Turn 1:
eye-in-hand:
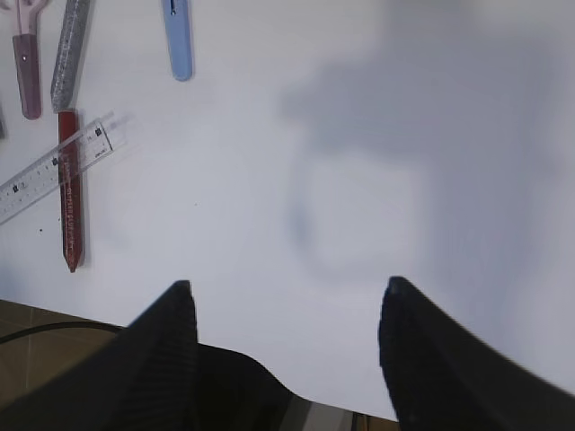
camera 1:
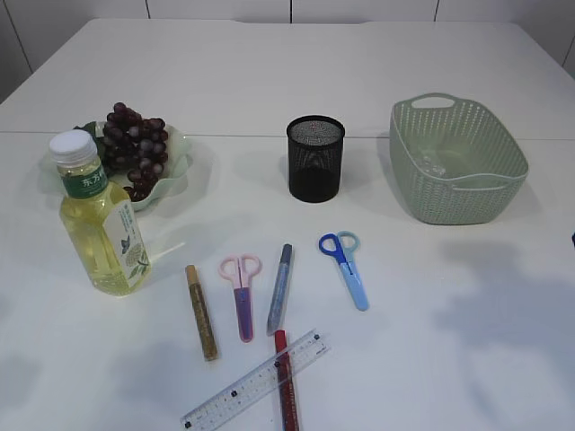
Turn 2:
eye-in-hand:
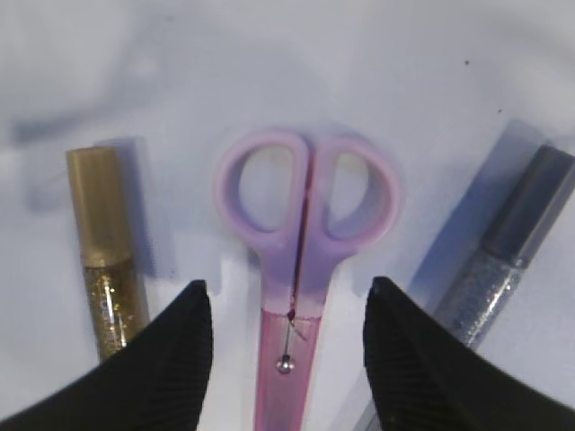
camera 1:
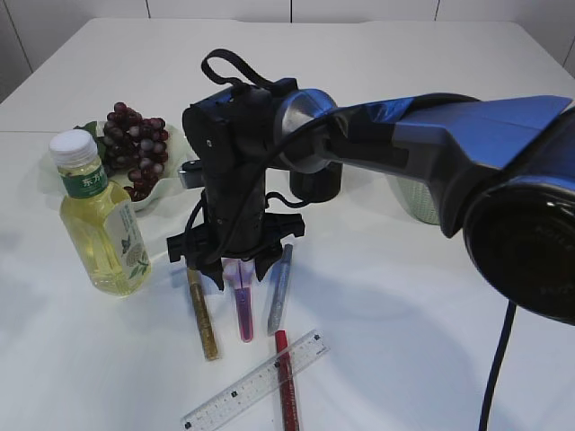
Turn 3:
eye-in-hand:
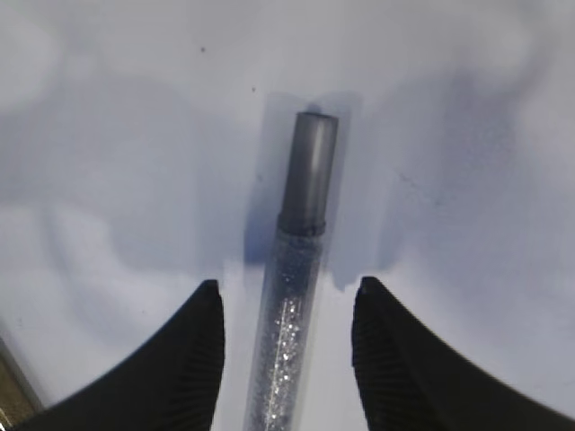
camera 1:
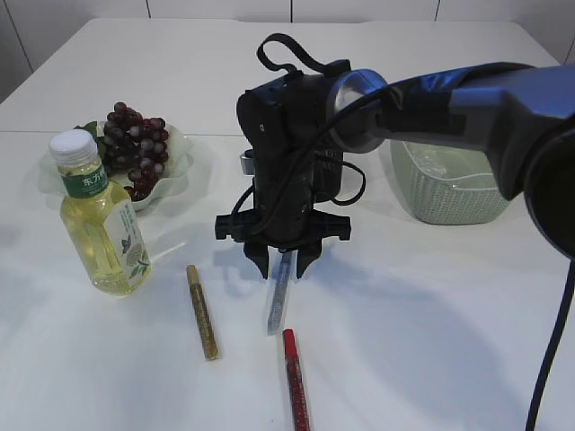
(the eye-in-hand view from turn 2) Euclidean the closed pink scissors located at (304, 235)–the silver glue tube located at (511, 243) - 2 in
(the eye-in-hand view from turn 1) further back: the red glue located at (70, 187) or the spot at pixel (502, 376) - the red glue located at (70, 187)
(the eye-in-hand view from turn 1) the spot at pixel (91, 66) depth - 14 in
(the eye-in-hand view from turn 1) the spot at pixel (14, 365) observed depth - 52 in
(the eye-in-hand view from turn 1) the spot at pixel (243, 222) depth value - 13 in
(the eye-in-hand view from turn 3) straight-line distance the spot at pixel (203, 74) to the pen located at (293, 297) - 3 in
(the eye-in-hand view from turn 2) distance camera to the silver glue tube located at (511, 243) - 5 in
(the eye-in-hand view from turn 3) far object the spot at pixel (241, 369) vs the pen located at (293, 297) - the spot at pixel (241, 369)
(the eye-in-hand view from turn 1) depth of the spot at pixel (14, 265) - 15 in
